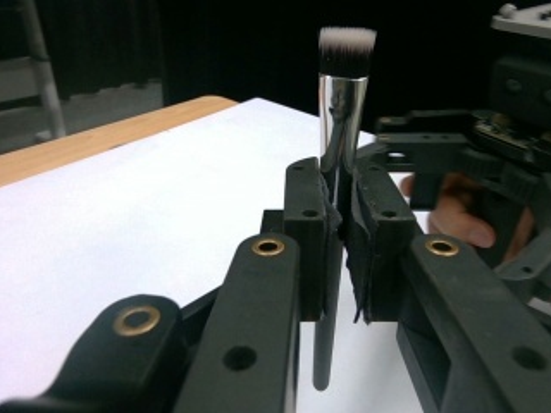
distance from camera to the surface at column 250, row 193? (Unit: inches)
roughly 15.2 in
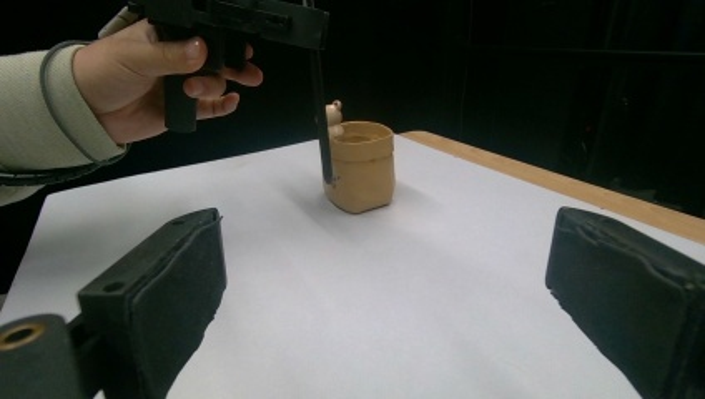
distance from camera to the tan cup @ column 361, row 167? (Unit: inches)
roughly 13.8 in
